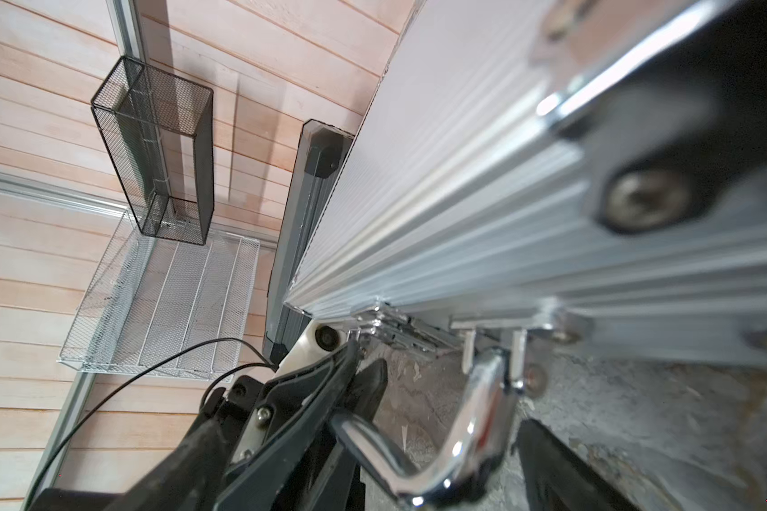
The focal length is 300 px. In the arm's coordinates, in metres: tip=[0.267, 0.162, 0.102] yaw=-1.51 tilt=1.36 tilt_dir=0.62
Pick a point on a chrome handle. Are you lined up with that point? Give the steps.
Chrome handle: pixel (464, 421)
Where the gripper would land if it went straight down: (581, 443)
Offset right in the picture ≈ 0.037 m, ignoring height (the point only appears left of the landing spot because of the viewpoint)
Offset up in the picture ≈ 0.003 m
Picture right, in the arm's axes = (cos(yaw), sin(yaw)) = (cos(-1.51), sin(-1.51)) = (0.061, -0.998)
Picture up, in the arm's axes = (-sin(yaw), cos(yaw)) = (0.998, 0.061)
Move = offset right · picture right + offset up · picture up = 0.037 · (0.061, -0.998) + 0.003 · (0.998, 0.061) = (0.005, -0.037) m
Target = tip + move = (0.267, 0.162) + (0.005, -0.037) = (0.272, 0.125) m
Distance to move = √(0.005² + (-0.037)²) = 0.037 m
Lined up (within 0.02 m)? 0.037 ≥ 0.02, so no
